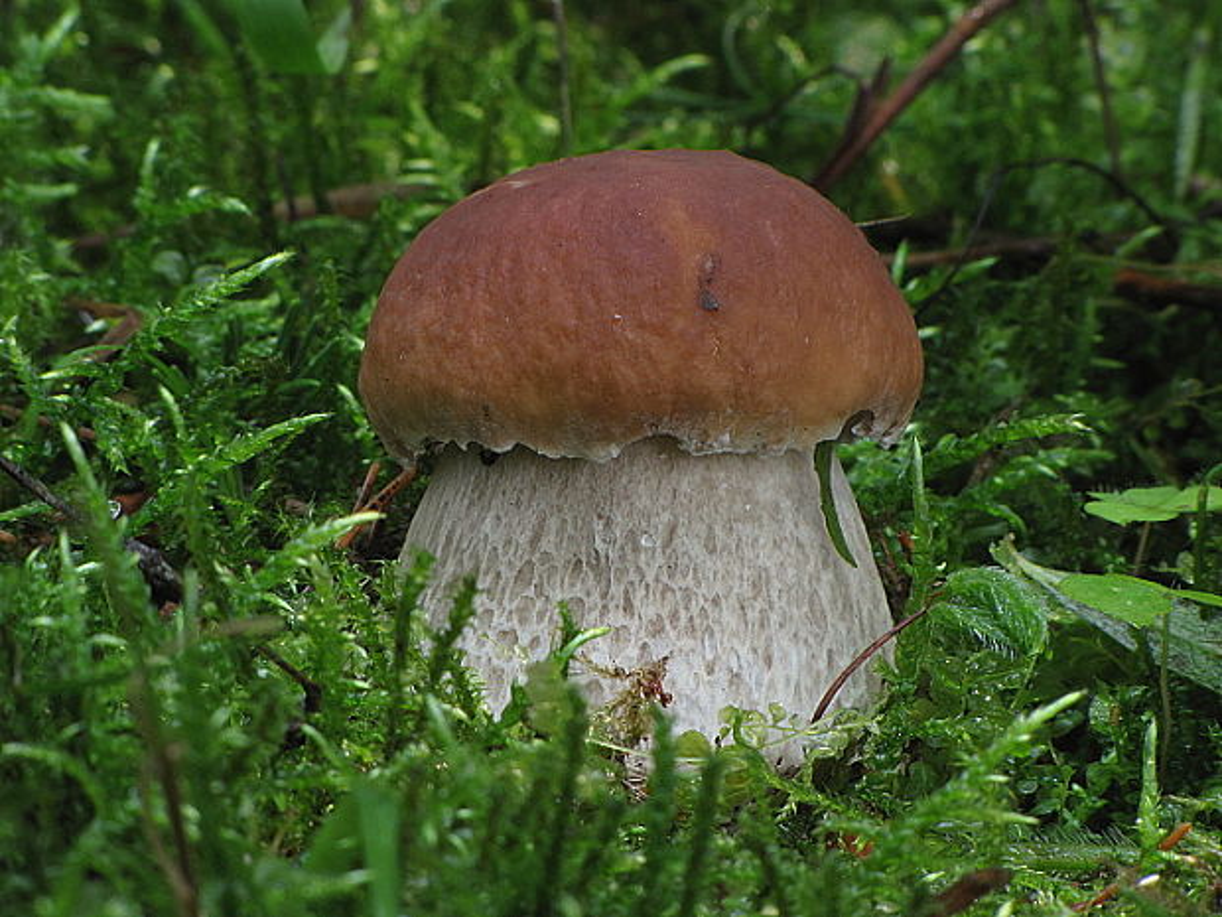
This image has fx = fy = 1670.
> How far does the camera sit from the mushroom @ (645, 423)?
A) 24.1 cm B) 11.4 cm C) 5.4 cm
A)
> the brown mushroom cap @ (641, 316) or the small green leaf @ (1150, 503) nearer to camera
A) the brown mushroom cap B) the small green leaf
A)
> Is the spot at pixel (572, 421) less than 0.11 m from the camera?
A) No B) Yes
A)
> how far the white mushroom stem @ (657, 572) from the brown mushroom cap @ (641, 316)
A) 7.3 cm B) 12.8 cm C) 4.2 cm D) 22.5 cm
C)
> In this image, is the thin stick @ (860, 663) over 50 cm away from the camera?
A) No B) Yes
A)
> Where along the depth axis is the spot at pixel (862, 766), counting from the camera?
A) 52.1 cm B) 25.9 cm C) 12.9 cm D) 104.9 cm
B)
